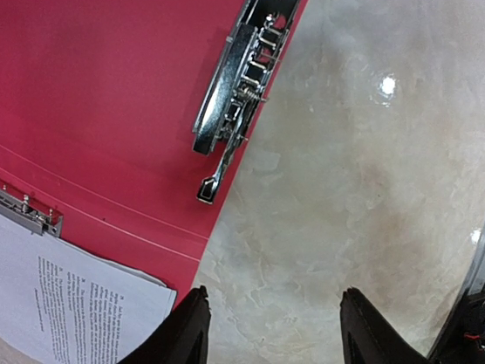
Would the silver clip at x=250, y=58 have to shift left in the image to move horizontally toward the red folder at x=112, y=32?
yes

If the photo were rotated 90 degrees clockwise, would the red folder at x=112, y=32 appear below or above the silver clip at x=250, y=58?
above

